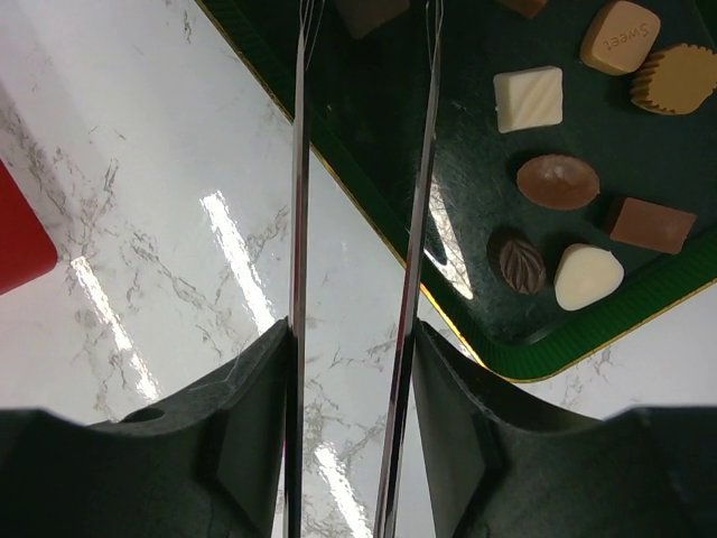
distance from the dark green tray seen at (370, 83) to the dark brown chocolate seen at (513, 254) is roughly 4 in
